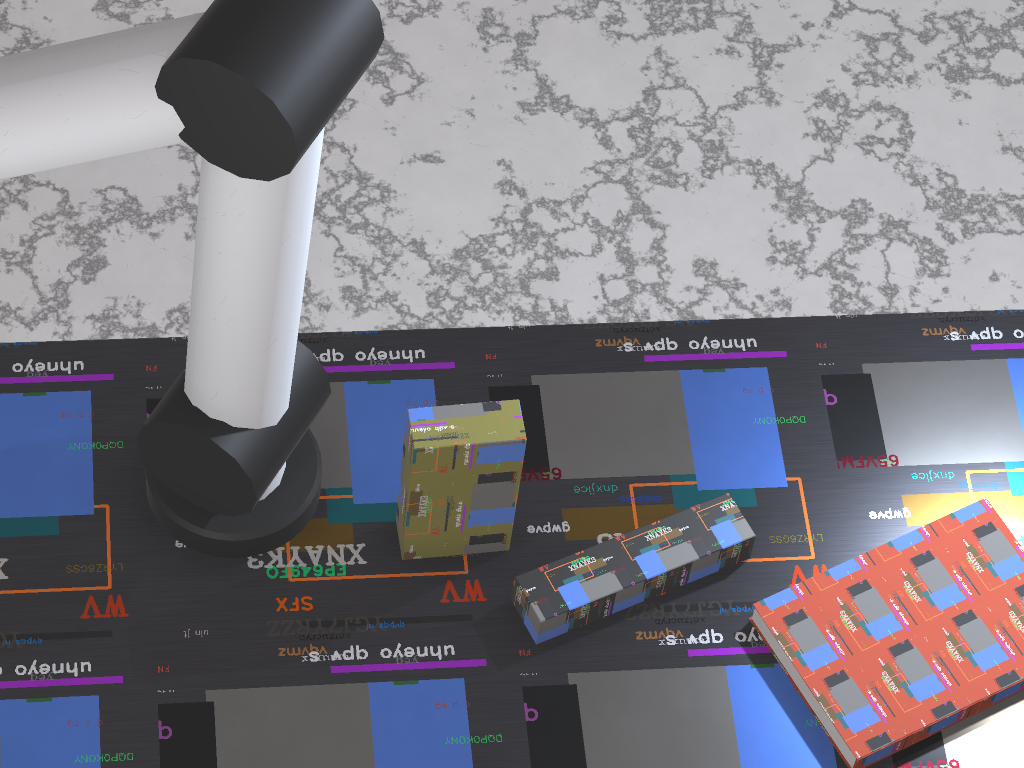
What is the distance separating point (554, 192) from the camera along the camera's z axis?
359.1cm

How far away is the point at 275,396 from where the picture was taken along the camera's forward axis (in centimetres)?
235.2

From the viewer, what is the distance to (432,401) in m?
2.582

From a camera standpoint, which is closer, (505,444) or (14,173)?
(14,173)

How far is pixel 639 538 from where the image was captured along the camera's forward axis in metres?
2.479

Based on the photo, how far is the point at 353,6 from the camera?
2.039 meters

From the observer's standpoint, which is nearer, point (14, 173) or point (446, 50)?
point (14, 173)

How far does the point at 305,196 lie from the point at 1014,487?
75.6 cm

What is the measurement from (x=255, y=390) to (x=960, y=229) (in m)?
1.487

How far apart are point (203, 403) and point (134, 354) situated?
244mm

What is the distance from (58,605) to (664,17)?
1.561 metres

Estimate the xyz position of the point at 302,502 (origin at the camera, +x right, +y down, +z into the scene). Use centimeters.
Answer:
(-17.0, 9.6, 247.4)

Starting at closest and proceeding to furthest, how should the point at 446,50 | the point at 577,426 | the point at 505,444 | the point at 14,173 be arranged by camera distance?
the point at 14,173 → the point at 505,444 → the point at 577,426 → the point at 446,50

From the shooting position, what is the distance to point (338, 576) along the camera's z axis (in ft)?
8.131

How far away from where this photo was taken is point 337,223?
3.538 m

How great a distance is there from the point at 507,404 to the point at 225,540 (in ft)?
0.859

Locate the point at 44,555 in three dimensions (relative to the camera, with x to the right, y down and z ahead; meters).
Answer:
(-0.379, 0.139, 2.466)

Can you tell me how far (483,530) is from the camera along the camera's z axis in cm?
247.2

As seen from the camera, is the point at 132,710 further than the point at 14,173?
Yes

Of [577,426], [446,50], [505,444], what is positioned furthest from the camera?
[446,50]

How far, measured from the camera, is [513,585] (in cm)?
245.9

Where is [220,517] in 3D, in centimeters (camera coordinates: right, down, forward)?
(-23.6, 10.8, 246.0)

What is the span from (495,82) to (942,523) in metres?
1.302
